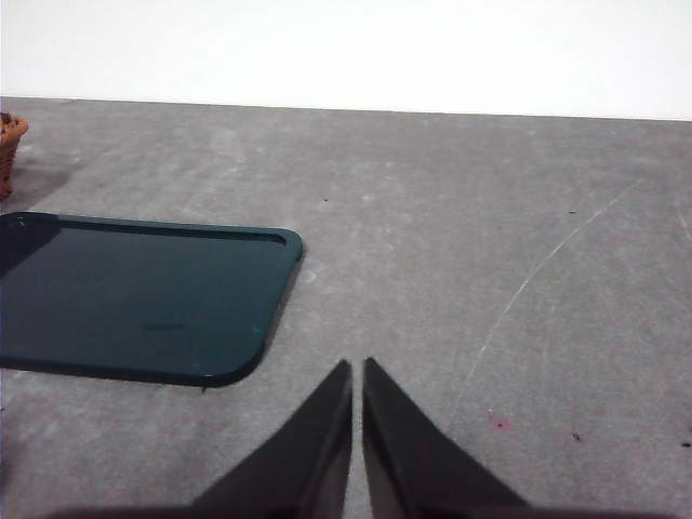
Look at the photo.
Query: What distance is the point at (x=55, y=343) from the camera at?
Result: Roughly 293 mm.
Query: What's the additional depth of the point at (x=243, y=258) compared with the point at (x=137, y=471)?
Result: 145 mm, approximately.
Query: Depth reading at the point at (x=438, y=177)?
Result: Roughly 511 mm.
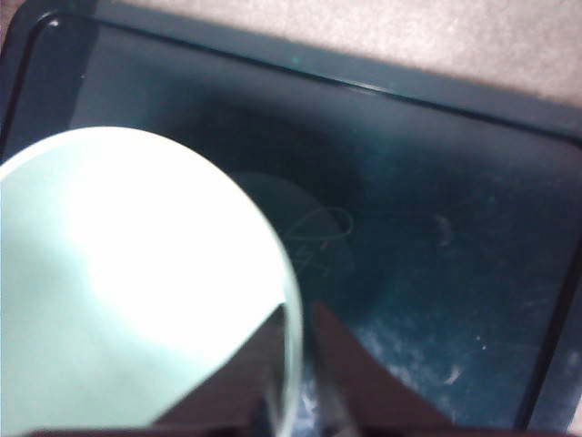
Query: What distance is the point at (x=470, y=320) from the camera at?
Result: Roughly 146 mm.
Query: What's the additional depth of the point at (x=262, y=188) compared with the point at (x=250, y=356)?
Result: 76 mm, approximately.
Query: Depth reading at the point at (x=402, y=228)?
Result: Roughly 152 mm.
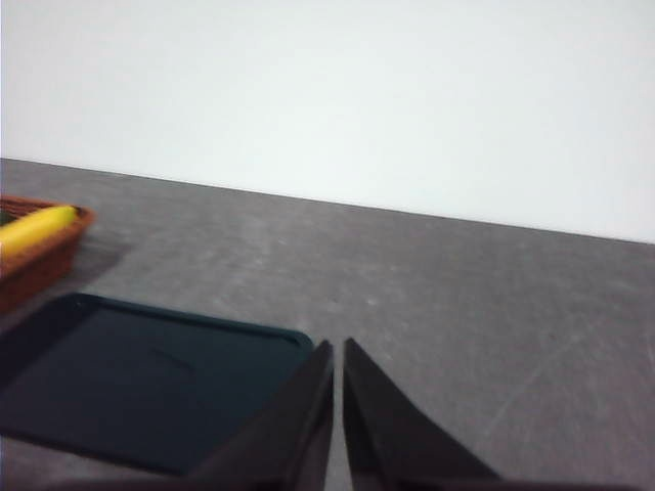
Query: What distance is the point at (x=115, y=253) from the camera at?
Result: Roughly 571 mm.
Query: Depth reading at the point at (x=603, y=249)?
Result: Roughly 677 mm.
